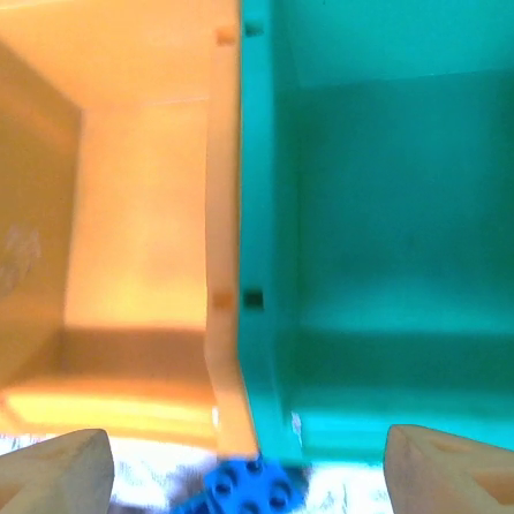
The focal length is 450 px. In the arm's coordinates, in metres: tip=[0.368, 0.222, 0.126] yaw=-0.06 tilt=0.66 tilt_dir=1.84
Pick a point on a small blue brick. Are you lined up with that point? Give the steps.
Small blue brick: pixel (254, 494)
Where the gripper would land if lowered vertically: (291, 413)
Gap right in the image ≈ -0.021 m
Gap up in the image ≈ -0.036 m
Image right, in the arm's axes = (cos(yaw), sin(yaw)) = (cos(-0.06), sin(-0.06)) = (0.998, -0.060)
Image up, in the arm's axes = (-sin(yaw), cos(yaw)) = (0.060, 0.998)
Move = gap right * image right + gap up * image up = -0.021 * (0.998, -0.060) + (-0.036) * (0.060, 0.998) = (-0.023, -0.035) m
Goal = tip + move = (0.368, 0.222) + (-0.023, -0.035) = (0.345, 0.187) m
Length of the move = sqrt((-0.023)^2 + (-0.035)^2) = 0.042 m
Lined up (within 0.02 m)? 0.042 >= 0.02, so no
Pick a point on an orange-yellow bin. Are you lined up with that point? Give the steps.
Orange-yellow bin: pixel (74, 288)
Where the gripper would land if lowered vertically: (291, 413)
Gap right in the image ≈ -0.115 m
Gap up in the image ≈ 0.054 m
Image right, in the arm's axes = (cos(yaw), sin(yaw)) = (cos(-0.06), sin(-0.06)) = (0.998, -0.060)
Image up, in the arm's axes = (-sin(yaw), cos(yaw)) = (0.060, 0.998)
Move = gap right * image right + gap up * image up = -0.115 * (0.998, -0.060) + 0.054 * (0.060, 0.998) = (-0.112, 0.061) m
Goal = tip + move = (0.368, 0.222) + (-0.112, 0.061) = (0.256, 0.283) m
Length of the move = sqrt((-0.112)^2 + 0.061^2) = 0.128 m
Lined up (within 0.02 m)? 0.128 >= 0.02, so no
